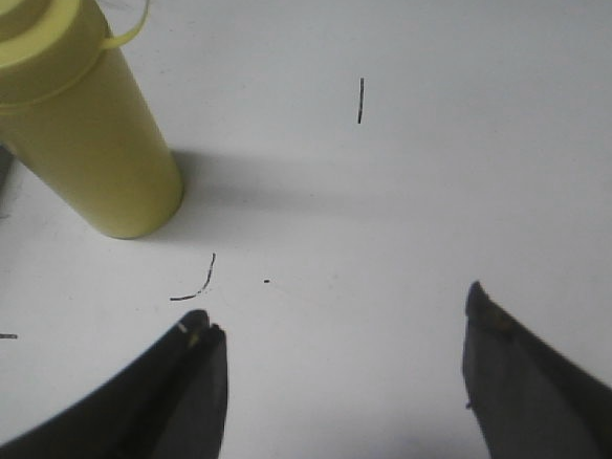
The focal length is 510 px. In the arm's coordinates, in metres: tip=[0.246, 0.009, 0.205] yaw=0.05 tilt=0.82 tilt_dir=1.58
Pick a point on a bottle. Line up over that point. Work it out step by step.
Bottle: pixel (78, 124)
Spot straight below the gripper: (333, 413)
Offset right in the picture ≈ -0.102 m
Offset up in the picture ≈ 0.099 m
Picture right, in the arm's axes = (cos(yaw), sin(yaw)) = (cos(0.05), sin(0.05)) = (0.999, 0.050)
Picture up, in the arm's axes = (-sin(yaw), cos(yaw)) = (-0.050, 0.999)
Move = offset right × picture right + offset up × picture up = -0.102 × (0.999, 0.050) + 0.099 × (-0.050, 0.999) = (-0.107, 0.094) m
Goal = tip + move = (0.246, 0.009) + (-0.107, 0.094) = (0.139, 0.103) m
Distance to move = √((-0.107)² + 0.094²) = 0.142 m
Lined up before moving (within 0.02 m)? 0.142 ≥ 0.02, so no
